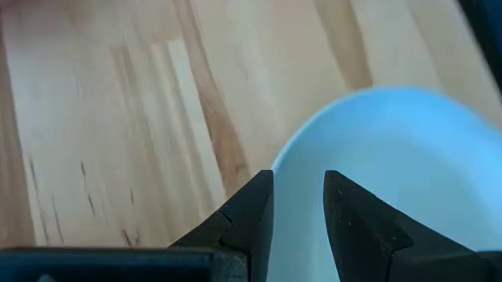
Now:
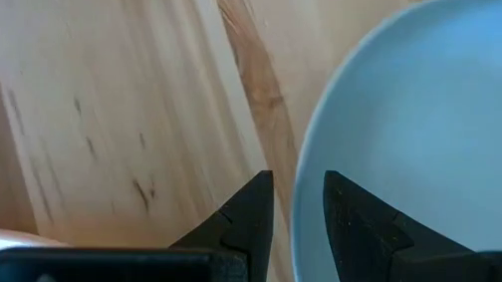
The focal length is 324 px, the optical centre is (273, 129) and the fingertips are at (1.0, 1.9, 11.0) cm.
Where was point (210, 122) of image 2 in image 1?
[188, 184]
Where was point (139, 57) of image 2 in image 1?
[135, 131]
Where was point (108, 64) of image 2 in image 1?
[109, 136]
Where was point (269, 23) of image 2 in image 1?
[237, 106]
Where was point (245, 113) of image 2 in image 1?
[216, 176]
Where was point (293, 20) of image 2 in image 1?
[256, 104]
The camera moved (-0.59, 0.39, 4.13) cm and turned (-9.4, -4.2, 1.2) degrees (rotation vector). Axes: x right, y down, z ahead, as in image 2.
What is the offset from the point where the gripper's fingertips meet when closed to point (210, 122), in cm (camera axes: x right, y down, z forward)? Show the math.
In image 1: (188, 184)
Lens distortion: small
Corrected for the turn = (188, 184) rotated by (9.4, 4.2, -1.2) degrees = (215, 131)
Shift in y = 131 - 122 = 9 px, too small to triangulate
Depth by eye ~ 13.6 cm
Right of the camera = (x - centre x) * depth / focal length = (210 - 273) * 13.6 / 324 = -2.6 cm
Down from the camera = (y - centre y) * depth / focal length = (122 - 129) * 13.6 / 324 = -0.3 cm
Offset = (right, down, depth) - fingertips = (-2.6, -0.3, 13.6) - (1.0, 1.9, 11.0) = (-3.6, -2.2, 2.6) cm
If I closed now, would that point be between the fingertips? no
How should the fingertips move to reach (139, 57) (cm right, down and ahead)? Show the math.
In image 1: (135, 131)
Lens distortion: small
Corrected for the turn = (135, 131) rotated by (9.4, 4.2, -1.2) degrees = (160, 81)
Shift in y = 81 - 57 = 24 px
Pixels from centre = 81 - 129 = -48 px
Depth = (focal length * move down - pixels from centre * move ahead) / shift = (324 * 0.39 - (-48) * 4.13) / 24 = (126.36 - (-198.24)) / 24 = 324.6 / 24 = 13.5 cm
Right of the camera = (x - centre x) * depth / focal length = (139 - 273) * 13.5 / 324 = -5.6 cm
Down from the camera = (y - centre y) * depth / focal length = (57 - 129) * 13.5 / 324 = -3.0 cm
Offset = (right, down, depth) - fingertips = (-5.6, -3.0, 13.5) - (1.0, 1.9, 11.0) = (-6.6, -4.9, 2.5) cm
If I closed now, would that point be between the fingertips? no
